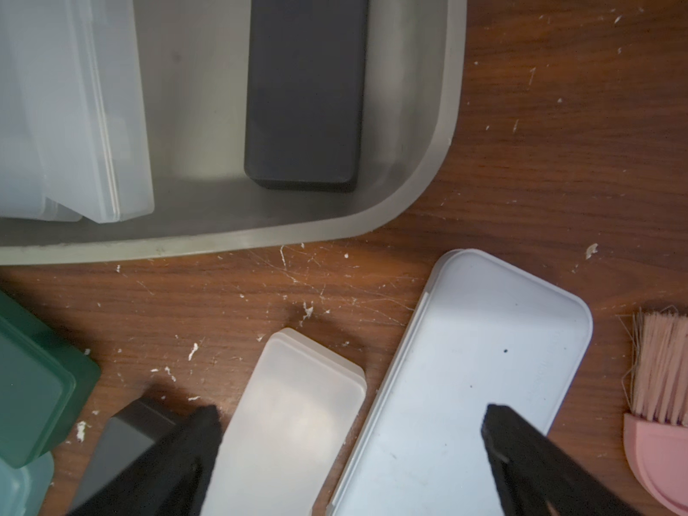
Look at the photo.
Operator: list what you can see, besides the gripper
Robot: Grey bin, clear, white, black, green and teal boxes or cases, pink brush
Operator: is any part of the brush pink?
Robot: Yes, it has a pink base.
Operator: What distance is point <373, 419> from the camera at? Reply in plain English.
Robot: The depth of point <373, 419> is 173 mm.
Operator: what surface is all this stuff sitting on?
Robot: It's on a dark brown wood-grain surface with pale crumbs and scratches on it.
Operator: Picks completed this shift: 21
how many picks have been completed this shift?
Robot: 21 picks have been completed this shift.
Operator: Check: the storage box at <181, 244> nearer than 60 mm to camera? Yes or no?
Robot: No.
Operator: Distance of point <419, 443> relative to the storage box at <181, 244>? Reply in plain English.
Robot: Straight-line distance, the storage box at <181, 244> to point <419, 443>: 164 mm.
